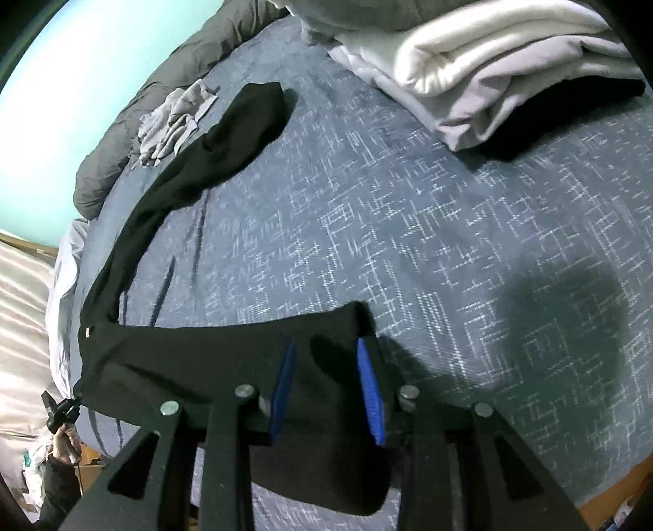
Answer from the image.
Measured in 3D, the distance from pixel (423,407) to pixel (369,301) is 7.3 centimeters.
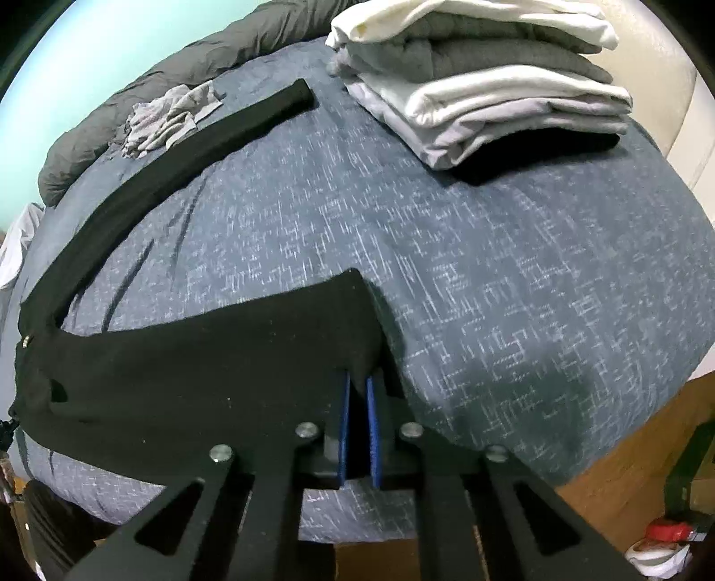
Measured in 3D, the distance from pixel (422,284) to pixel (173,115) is 68.8 centimeters.
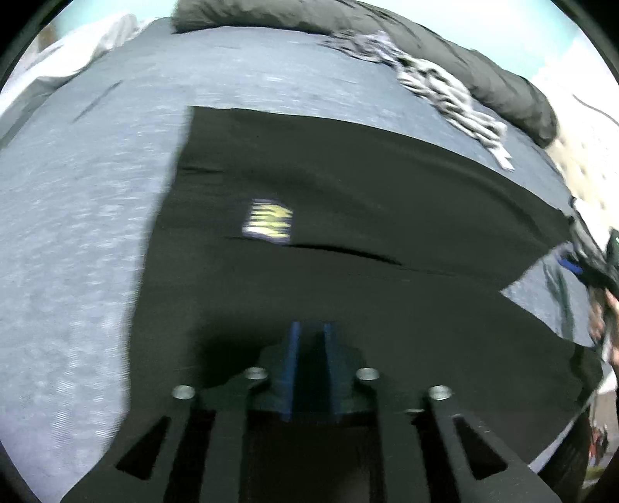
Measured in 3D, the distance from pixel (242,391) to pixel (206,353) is 6.7 centimeters.
